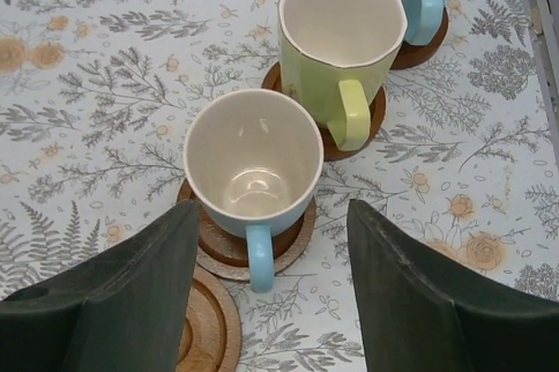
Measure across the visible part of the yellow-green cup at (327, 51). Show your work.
Actual span: about 7.3 cm
Opposite edges: (280, 35), (386, 72)
Span in the image = sqrt((386 - 280)^2 + (72 - 35)^2) = 112 px
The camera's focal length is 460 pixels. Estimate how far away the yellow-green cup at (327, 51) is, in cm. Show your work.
Depth = focal length * actual span / span in the image = 460 * 7.3 / 112 = 30.0 cm
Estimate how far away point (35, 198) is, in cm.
37.0
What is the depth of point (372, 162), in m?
0.38
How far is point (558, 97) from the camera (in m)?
0.42
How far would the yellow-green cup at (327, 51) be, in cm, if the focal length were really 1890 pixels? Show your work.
Depth = focal length * actual span / span in the image = 1890 * 7.3 / 112 = 123.2 cm
